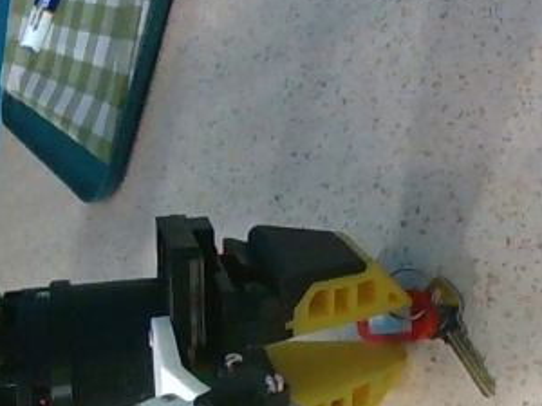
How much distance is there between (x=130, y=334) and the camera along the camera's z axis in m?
0.25

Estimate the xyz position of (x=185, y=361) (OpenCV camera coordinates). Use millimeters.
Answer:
(-27, 51, 234)

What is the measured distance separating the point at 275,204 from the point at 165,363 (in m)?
0.18

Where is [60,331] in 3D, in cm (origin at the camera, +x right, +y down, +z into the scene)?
(-6.9, 4.3, 24.7)

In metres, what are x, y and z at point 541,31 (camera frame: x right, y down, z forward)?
(0.105, -0.067, 0.265)

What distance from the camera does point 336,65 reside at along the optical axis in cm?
36.6

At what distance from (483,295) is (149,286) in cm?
12.8

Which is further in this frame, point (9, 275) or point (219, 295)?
point (9, 275)

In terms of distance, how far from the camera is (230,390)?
19.4 centimetres

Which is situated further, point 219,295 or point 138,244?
point 138,244

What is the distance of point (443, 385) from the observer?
0.927 feet

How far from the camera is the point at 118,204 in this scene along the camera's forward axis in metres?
0.56

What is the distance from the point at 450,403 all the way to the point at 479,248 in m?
0.06

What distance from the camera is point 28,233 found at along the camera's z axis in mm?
711

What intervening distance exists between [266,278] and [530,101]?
122 millimetres

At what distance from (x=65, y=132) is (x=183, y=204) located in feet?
0.65

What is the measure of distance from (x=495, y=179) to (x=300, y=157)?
13.0cm

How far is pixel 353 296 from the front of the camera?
0.27 metres

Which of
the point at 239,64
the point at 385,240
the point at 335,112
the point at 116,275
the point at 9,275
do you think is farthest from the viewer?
the point at 9,275

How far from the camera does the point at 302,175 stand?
376 millimetres

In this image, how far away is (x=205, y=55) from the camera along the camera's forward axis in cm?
48.0

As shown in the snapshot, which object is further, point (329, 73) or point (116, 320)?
point (329, 73)

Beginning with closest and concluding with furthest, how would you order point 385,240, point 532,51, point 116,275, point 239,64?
point 532,51 → point 385,240 → point 239,64 → point 116,275
